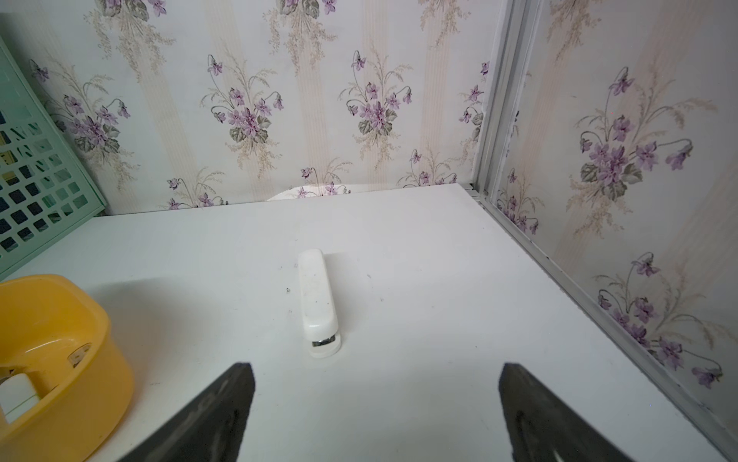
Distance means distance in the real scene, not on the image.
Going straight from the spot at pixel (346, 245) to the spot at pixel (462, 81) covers 34 cm.
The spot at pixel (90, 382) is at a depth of 16 cm.
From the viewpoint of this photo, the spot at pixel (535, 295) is 28 cm away.
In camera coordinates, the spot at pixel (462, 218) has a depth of 41 cm.
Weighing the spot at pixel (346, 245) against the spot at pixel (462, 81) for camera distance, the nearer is the spot at pixel (346, 245).
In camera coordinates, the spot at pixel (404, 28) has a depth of 40 cm.
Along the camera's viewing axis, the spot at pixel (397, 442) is 17 cm out.
